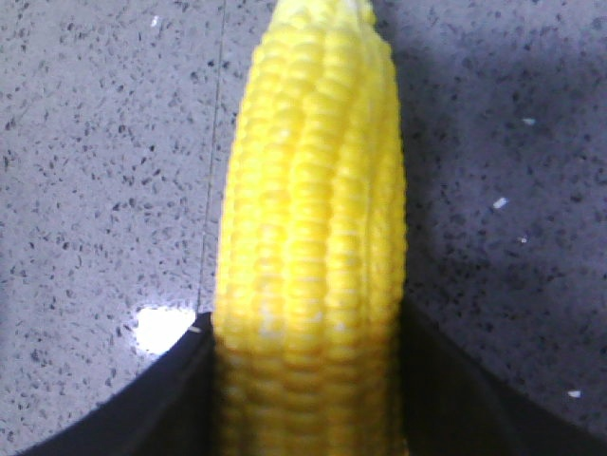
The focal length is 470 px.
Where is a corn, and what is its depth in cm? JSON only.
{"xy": [310, 265], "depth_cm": 9.5}
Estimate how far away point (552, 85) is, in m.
0.133
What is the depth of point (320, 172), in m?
0.099
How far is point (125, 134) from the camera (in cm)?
15.6
